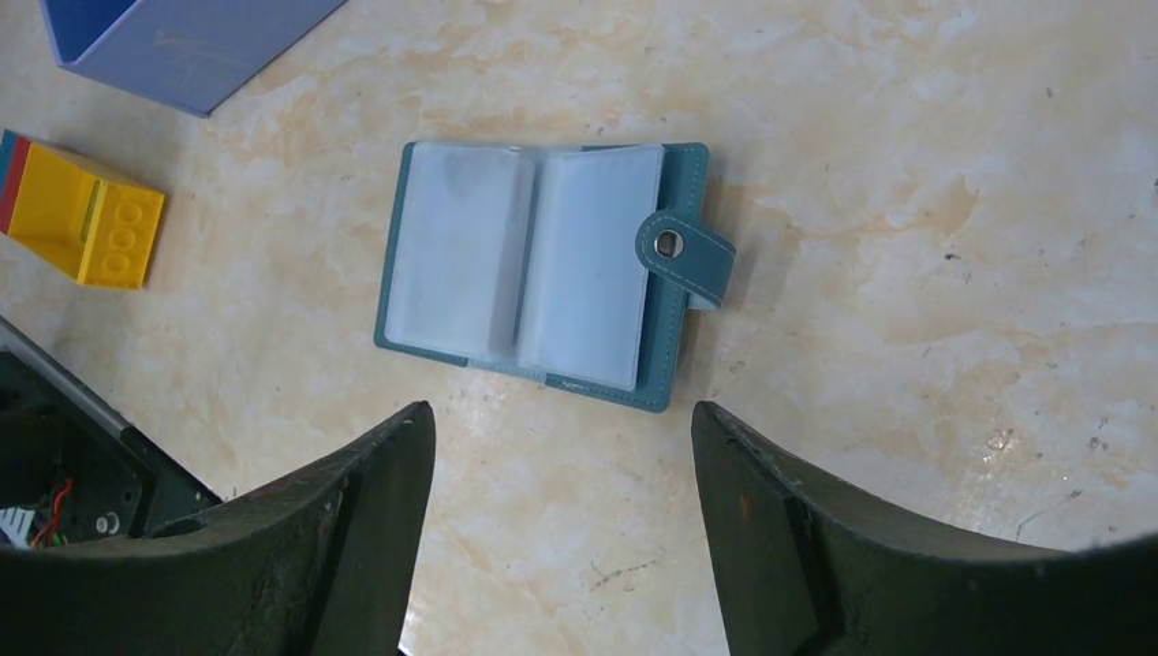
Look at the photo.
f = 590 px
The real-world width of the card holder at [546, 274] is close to 10 cm.
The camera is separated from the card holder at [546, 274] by 25 cm.
